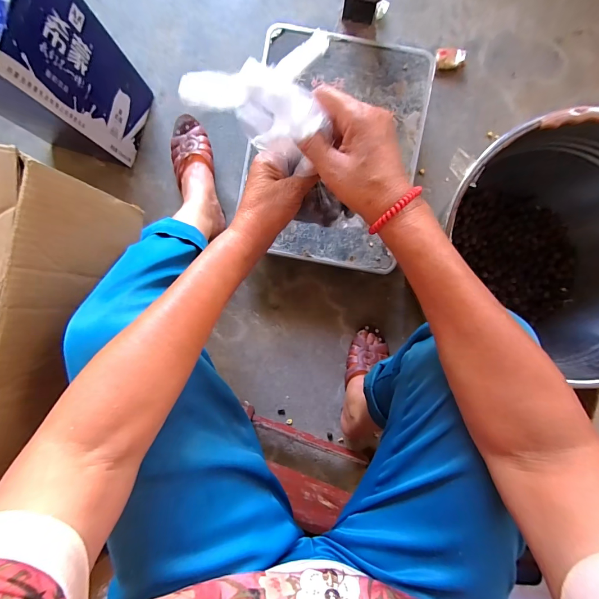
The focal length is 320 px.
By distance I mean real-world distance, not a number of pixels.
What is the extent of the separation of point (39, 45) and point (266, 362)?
2.009 feet

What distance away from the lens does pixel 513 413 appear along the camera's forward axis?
0.733ft

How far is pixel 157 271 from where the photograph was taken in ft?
1.175

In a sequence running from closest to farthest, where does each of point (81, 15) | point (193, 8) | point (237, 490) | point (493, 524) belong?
point (493, 524) → point (237, 490) → point (81, 15) → point (193, 8)

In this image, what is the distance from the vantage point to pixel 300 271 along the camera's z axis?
689 millimetres

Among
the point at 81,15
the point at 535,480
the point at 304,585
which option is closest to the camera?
the point at 535,480

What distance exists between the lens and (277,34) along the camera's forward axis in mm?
575

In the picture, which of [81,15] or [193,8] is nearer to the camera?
[81,15]

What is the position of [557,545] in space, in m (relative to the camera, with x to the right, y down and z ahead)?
(0.150, 0.143, 0.184)

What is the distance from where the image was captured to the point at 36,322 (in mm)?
326

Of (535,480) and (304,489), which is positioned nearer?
(535,480)

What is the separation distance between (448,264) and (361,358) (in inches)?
17.22

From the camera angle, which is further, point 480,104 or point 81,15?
point 480,104

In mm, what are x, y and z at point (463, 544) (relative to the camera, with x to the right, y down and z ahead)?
(146, 218, 282)

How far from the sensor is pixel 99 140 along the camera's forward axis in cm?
57.3

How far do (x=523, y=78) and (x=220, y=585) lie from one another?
960 millimetres

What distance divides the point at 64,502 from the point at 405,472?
0.287 meters

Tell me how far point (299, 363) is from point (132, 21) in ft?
2.640

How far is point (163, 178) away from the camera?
0.677 m

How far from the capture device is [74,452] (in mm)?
212

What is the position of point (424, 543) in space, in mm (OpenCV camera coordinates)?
(117, 228, 297)

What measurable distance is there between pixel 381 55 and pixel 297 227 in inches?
13.57

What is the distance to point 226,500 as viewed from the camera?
32.1 cm
